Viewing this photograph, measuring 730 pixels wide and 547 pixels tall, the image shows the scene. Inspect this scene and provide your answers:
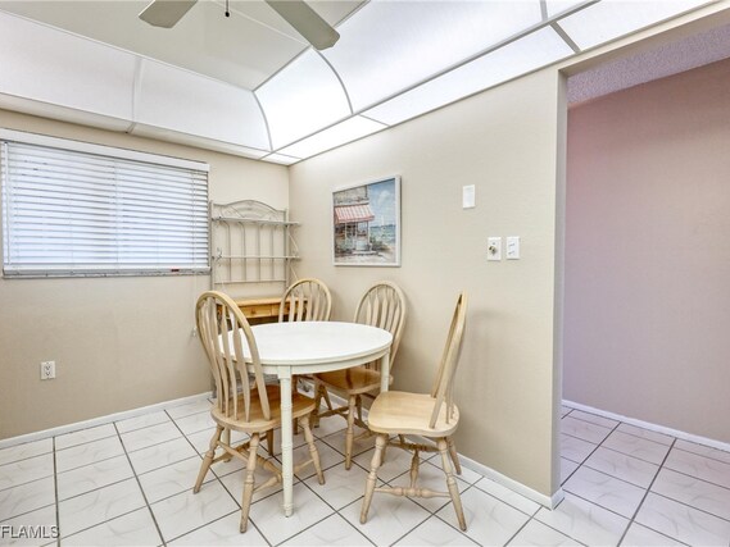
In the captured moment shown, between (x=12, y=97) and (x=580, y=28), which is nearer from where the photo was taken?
(x=580, y=28)

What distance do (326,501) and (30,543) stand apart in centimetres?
122

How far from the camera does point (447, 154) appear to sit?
2.09 m

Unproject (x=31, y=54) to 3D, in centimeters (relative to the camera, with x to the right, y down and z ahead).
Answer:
(-181, -119, 200)

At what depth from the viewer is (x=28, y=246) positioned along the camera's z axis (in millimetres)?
2389

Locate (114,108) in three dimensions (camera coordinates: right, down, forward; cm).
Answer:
(-162, -108, 236)

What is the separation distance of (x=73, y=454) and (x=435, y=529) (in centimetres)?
220

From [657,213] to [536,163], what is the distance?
1335 mm

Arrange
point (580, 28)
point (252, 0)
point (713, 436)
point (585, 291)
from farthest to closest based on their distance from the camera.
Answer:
point (585, 291)
point (713, 436)
point (252, 0)
point (580, 28)

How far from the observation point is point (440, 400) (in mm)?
1476

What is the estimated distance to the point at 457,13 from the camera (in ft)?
5.21

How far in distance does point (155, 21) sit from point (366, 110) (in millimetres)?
1204

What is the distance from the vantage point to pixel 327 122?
251 centimetres

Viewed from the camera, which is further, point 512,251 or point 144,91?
point 144,91

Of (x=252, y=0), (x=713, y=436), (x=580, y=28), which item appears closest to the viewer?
(x=580, y=28)

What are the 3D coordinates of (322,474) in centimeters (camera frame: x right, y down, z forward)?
(-22, 107, 188)

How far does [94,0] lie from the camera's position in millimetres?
1767

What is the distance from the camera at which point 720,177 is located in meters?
2.05

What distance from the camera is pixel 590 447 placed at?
216cm

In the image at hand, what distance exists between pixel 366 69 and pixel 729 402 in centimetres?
298

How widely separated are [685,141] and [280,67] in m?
2.66

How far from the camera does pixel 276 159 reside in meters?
3.33

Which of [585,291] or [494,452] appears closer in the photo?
[494,452]
